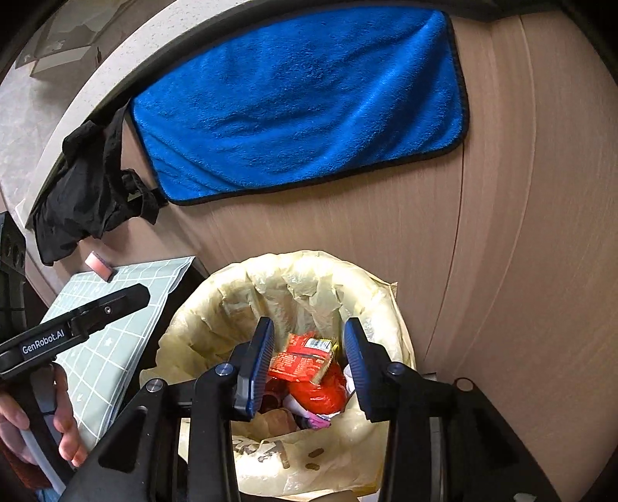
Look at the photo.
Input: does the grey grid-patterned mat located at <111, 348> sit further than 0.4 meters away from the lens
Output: Nope
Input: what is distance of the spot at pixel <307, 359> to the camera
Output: That's 28 centimeters.
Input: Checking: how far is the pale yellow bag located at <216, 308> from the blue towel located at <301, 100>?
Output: ~24 centimeters
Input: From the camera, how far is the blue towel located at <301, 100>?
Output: Its depth is about 18 centimeters.
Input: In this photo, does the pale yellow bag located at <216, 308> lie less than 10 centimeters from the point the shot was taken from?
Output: Nope
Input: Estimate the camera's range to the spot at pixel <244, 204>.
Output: Roughly 27 centimeters from the viewpoint.
